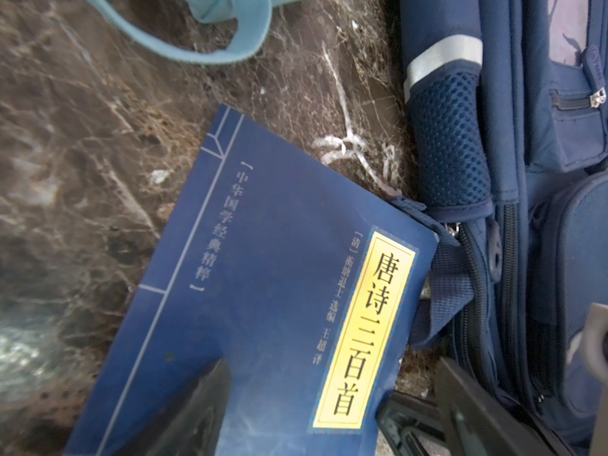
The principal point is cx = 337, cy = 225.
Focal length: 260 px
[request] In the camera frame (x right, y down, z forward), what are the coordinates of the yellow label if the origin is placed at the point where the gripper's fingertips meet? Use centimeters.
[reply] (3.2, -3.4, 4.2)
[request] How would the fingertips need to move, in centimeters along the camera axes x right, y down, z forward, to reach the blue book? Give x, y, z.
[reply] (-1.9, -2.8, 1.5)
